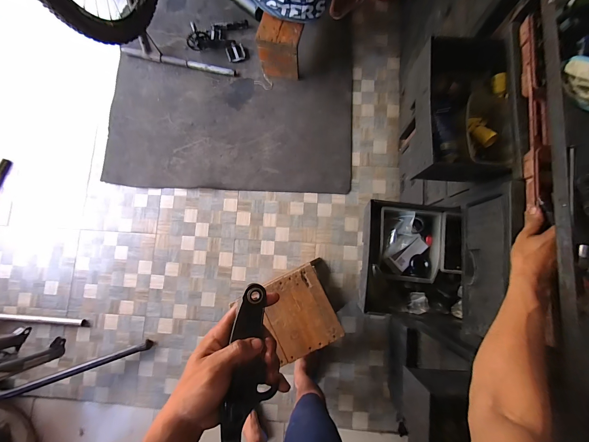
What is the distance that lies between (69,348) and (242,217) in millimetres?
1024

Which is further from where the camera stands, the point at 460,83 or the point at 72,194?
the point at 72,194

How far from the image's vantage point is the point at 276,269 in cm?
130.8

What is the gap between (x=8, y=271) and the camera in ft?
4.422

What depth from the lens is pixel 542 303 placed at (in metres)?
0.434

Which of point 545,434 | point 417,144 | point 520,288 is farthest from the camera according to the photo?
point 417,144

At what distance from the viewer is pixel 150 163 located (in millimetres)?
1376

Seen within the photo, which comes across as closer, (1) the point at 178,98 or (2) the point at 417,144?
(2) the point at 417,144

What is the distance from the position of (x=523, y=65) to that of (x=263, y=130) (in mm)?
1043

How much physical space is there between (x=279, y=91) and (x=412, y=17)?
71.2 cm

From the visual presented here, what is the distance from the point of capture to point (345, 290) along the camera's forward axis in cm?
128.0

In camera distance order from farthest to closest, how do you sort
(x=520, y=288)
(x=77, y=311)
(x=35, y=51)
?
(x=35, y=51)
(x=77, y=311)
(x=520, y=288)

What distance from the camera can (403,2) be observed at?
1381mm

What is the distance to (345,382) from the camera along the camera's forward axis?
3.989ft

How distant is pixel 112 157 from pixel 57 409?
1224 millimetres

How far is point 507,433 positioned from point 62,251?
5.771 feet

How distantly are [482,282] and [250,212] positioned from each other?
98.3cm

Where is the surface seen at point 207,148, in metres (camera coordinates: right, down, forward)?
(-0.442, -0.371, 1.375)

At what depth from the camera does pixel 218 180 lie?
136.1 centimetres

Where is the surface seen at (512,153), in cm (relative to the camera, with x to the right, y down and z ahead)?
(47.3, -14.6, 58.7)

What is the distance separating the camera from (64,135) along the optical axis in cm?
144.5

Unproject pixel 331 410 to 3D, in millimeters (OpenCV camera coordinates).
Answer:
(164, 833, 1188)
